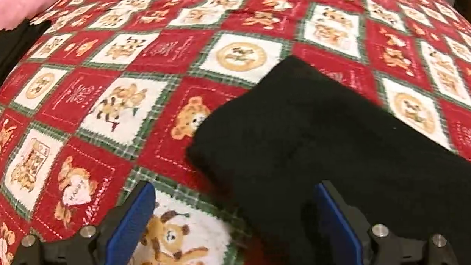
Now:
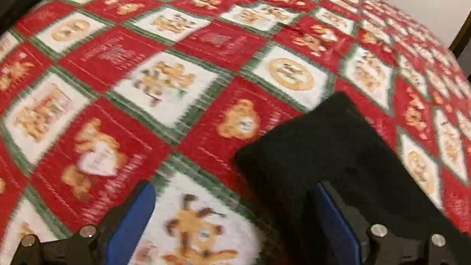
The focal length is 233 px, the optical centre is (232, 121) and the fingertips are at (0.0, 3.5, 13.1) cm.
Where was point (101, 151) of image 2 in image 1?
[77, 183]
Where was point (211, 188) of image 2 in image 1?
[169, 192]
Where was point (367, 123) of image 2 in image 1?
[328, 79]
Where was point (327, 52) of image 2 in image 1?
[281, 21]
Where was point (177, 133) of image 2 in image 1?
[134, 148]
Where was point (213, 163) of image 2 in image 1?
[169, 167]
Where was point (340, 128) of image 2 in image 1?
[287, 93]
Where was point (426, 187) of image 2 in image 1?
[424, 128]
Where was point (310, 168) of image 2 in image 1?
[260, 141]
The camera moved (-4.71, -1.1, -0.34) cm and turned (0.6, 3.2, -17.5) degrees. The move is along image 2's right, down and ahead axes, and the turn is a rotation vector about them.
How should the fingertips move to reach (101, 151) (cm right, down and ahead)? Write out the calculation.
Same point in image 1: (77, 183)
Lens distortion: too large to triangulate
Depth by eye ≈ 14.5 cm
Right of the camera ≈ -9.3 cm
Down from the camera ≈ 2.1 cm
Offset = (right, down, depth) − fingertips = (-9.3, 2.1, 14.5) − (0.0, 3.5, 13.1) = (-9.3, -1.4, 1.4) cm
Between the fingers? no
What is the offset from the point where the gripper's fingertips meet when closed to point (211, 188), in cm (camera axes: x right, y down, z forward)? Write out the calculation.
Same point in image 1: (169, 192)
Lens distortion: small
Without the rotation = (169, 192) rotated by (-0.6, -3.2, 17.5) degrees = (135, 171)
Disparity in x = 135 − 211 = -76 px
Pixels from centre = 135 − 232 = -97 px
Depth = (focal length × move right − pixels from centre × move ahead) ÷ disparity = (233 × (-4.71) − (-97) × (-0.34)) ÷ (-76) = (-1097.43 − 32.98) ÷ (-76) = -1130.41 ÷ (-76) = 14.9 cm
Right of the camera ≈ -1.4 cm
Down from the camera ≈ 4.5 cm
Offset = (right, down, depth) − fingertips = (-1.4, 4.5, 14.9) − (0.0, 3.5, 13.1) = (-1.4, 1.0, 1.8) cm
Between the fingers? no
